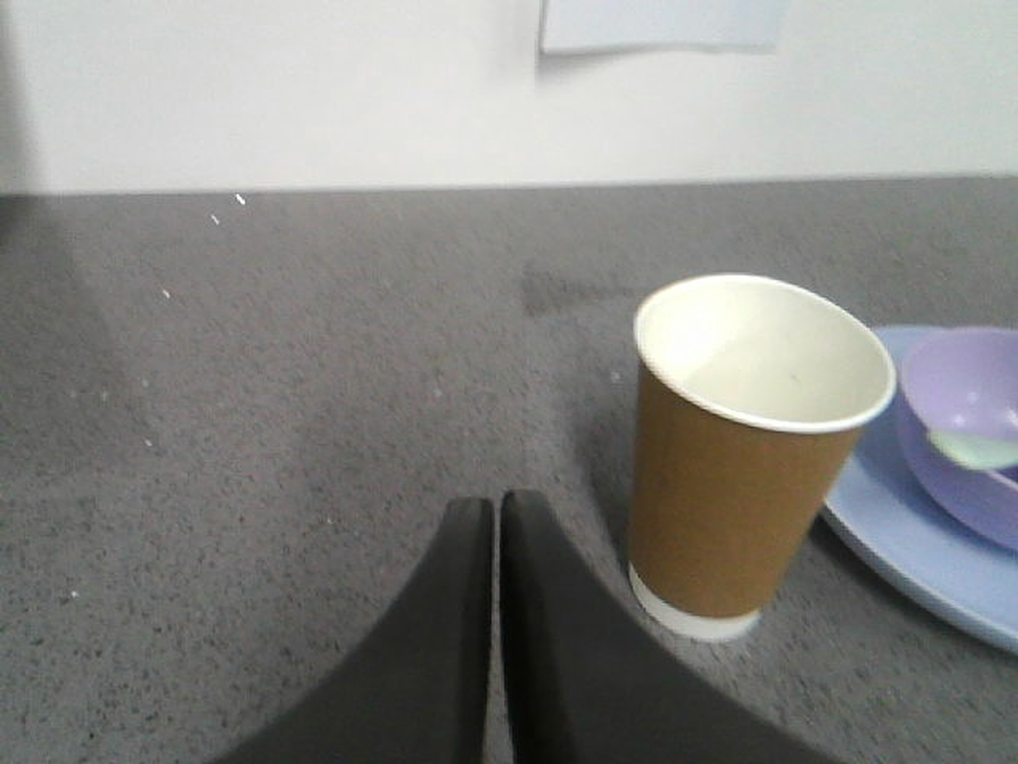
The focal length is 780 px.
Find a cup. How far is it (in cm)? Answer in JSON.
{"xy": [765, 381], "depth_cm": 32.1}
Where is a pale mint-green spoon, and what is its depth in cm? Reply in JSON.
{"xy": [974, 452], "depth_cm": 31.2}
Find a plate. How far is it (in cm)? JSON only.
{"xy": [963, 576], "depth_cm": 35.0}
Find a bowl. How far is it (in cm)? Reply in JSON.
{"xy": [959, 373], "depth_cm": 41.7}
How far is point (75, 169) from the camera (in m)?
0.622
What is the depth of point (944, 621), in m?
0.340
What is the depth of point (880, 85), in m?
0.674
